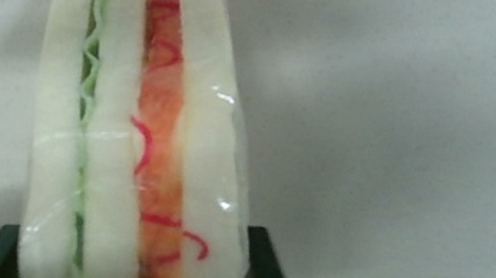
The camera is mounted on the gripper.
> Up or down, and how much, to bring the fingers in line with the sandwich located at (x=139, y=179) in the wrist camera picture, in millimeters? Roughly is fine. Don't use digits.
up: thirty-six millimetres
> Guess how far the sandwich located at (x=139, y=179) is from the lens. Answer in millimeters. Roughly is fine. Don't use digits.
one hundred eighteen millimetres
